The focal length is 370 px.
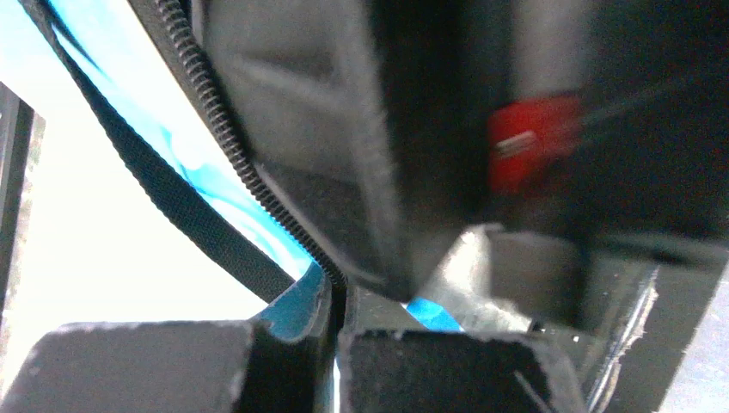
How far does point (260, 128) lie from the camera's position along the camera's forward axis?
7.5 cm

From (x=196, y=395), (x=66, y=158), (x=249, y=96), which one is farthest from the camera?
(x=66, y=158)

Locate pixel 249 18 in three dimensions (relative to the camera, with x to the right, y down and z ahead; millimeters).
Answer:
(-19, -31, 61)

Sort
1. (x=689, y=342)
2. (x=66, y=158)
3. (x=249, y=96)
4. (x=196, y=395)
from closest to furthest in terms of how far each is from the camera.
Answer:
(x=196, y=395), (x=249, y=96), (x=66, y=158), (x=689, y=342)

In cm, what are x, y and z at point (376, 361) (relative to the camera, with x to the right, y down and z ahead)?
(0.1, 1.3, 3.2)

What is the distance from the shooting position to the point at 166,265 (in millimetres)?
274

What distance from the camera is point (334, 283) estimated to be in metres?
0.101

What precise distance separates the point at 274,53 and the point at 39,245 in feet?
1.017

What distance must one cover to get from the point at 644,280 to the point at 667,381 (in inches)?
3.46

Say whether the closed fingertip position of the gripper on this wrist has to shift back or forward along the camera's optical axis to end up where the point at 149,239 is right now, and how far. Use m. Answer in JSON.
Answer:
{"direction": "forward", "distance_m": 0.122}

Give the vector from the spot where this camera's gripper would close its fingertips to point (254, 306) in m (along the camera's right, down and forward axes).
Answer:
(-0.077, 0.056, 0.131)

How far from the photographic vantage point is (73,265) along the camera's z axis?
0.894ft

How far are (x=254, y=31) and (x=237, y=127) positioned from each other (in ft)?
0.080

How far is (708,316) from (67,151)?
498mm

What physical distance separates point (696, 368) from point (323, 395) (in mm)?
369

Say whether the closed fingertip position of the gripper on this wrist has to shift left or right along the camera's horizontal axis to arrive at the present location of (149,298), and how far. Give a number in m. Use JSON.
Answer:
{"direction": "left", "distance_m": 0.155}

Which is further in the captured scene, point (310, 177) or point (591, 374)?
point (591, 374)

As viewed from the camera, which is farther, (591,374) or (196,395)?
(591,374)

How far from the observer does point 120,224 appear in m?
0.269

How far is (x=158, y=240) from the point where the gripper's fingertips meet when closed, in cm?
19.0

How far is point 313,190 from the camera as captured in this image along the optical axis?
0.236ft

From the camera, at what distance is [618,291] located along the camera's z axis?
0.284 metres

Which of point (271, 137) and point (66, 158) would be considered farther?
point (66, 158)

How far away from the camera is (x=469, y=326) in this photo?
288 mm

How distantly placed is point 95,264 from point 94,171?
0.226ft

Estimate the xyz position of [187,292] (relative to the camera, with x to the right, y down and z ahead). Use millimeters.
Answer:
(-132, 63, 277)

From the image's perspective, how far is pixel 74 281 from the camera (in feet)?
0.899
